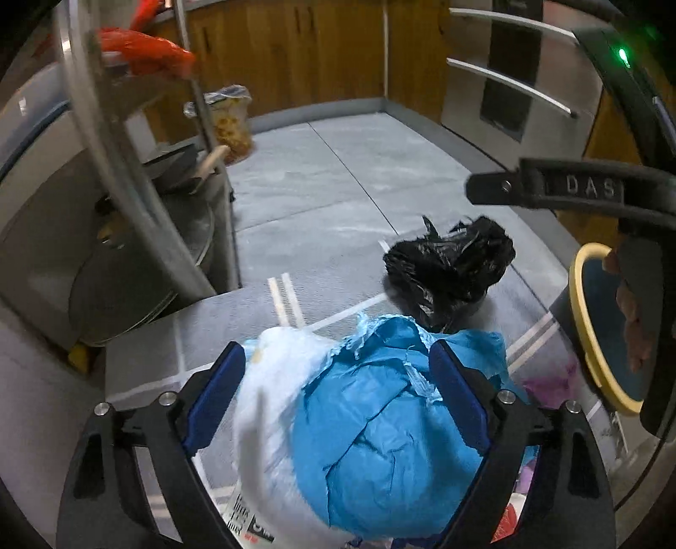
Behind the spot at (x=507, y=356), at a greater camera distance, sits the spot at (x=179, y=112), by 67.9 centimeters.
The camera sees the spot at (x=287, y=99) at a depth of 103.3 centimeters.
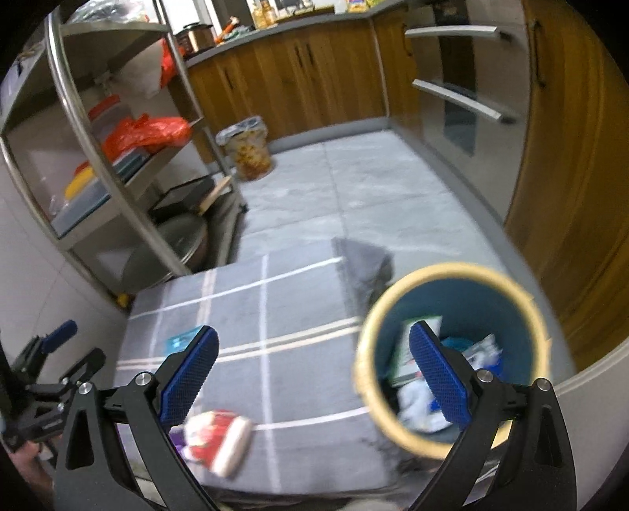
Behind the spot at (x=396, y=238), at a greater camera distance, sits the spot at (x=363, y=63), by 27.0 centimeters.
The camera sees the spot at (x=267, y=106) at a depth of 117.3 centimeters.
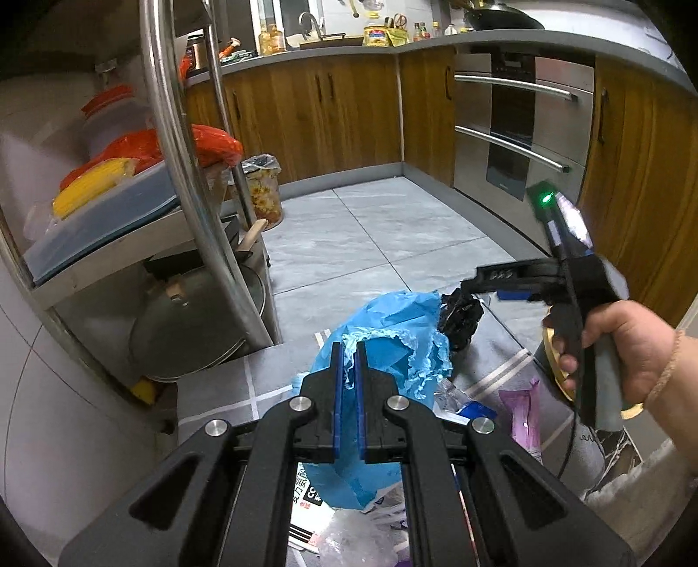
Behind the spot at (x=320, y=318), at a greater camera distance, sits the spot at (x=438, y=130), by 27.9 centimeters.
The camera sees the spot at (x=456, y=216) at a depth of 111.1 centimeters.
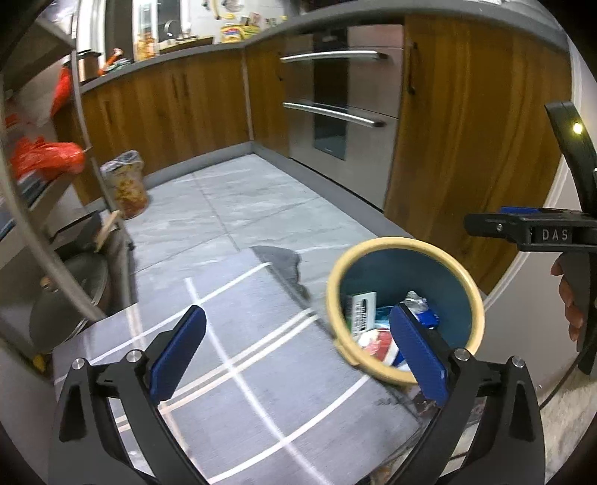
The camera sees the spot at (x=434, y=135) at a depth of 44.7 centimeters.
